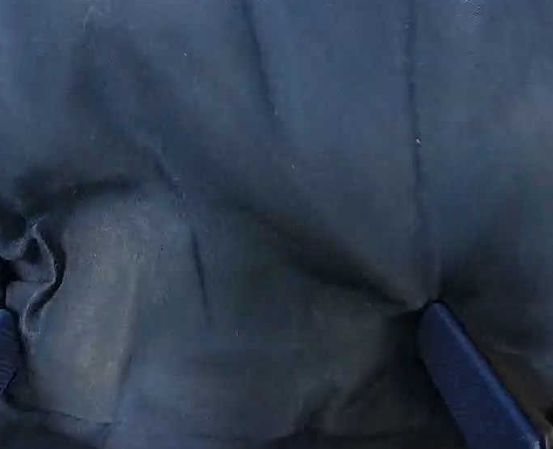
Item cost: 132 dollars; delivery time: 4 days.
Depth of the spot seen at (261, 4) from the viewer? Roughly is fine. I'd estimate 78 mm.
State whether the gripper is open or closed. The gripper is open, with its two fingers wide apart.
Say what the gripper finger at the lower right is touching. The tip of that finger is against the dark blue fabric.
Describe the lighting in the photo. The lighting is dim, with dark shadows along the folds.
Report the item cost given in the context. The item cost is 132 dollars.
